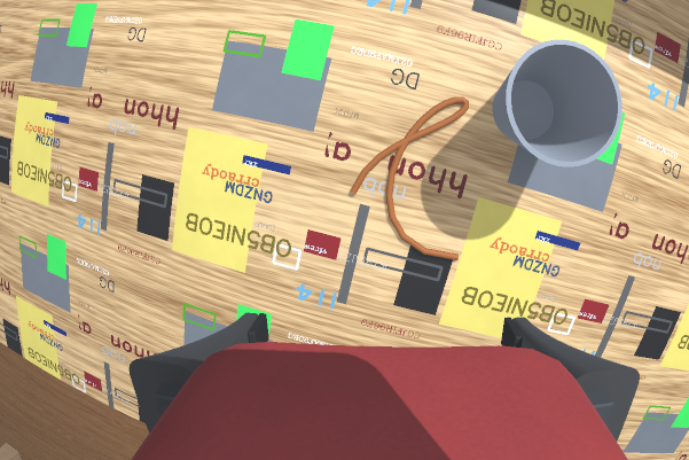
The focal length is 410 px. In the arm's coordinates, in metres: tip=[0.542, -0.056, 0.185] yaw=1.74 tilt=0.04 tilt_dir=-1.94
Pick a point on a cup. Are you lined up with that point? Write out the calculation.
Cup: at (560, 103)
Spot straight below the gripper: (396, 218)
Error right in the picture: about 0.120 m
Error up in the picture: about 0.092 m
Picture right, in the arm's axes = (cos(yaw), sin(yaw)) = (cos(1.74), sin(1.74)) = (-0.168, 0.986)
Picture up, in the arm's axes = (-sin(yaw), cos(yaw)) = (-0.986, -0.168)
Move = error right * picture right + error up * picture up = 0.120 * (-0.168, 0.986) + 0.092 * (-0.986, -0.168) = (-0.111, 0.103) m
New position = tip + move = (0.542, -0.056) + (-0.111, 0.103) = (0.431, 0.047) m
Distance to move = sqrt((-0.111)^2 + 0.103^2) = 0.151 m
Lined up (within 0.02 m)? 0.151 >= 0.02, so no
